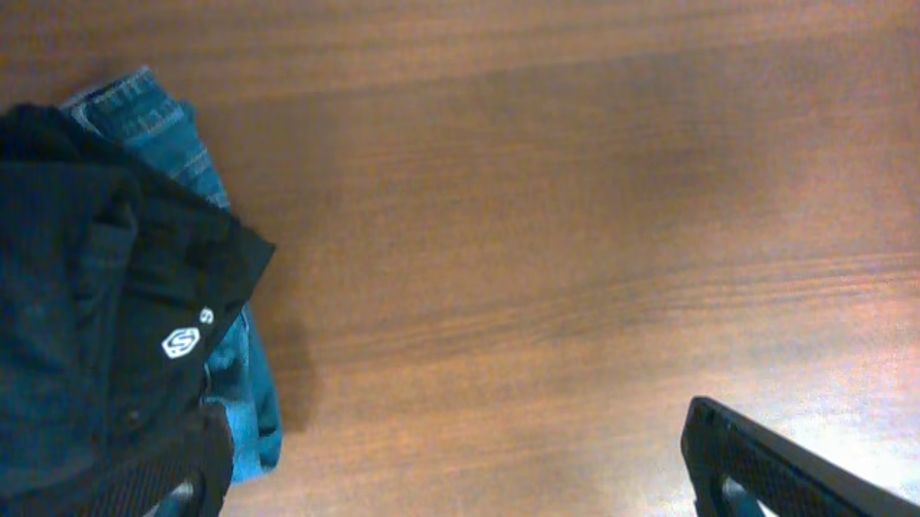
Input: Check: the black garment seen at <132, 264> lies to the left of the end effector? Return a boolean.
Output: True
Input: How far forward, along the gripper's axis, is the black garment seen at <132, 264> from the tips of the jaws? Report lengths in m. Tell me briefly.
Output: It's 0.171 m.
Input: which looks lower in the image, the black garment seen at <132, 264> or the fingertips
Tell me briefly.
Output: In the image, the fingertips appear lower than the black garment seen at <132, 264>.
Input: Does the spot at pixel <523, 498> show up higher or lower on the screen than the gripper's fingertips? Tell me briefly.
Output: In the image, the spot at pixel <523, 498> appears lower than the gripper's fingertips.
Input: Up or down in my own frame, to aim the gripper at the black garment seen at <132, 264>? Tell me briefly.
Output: It's down in the gripper's frame.
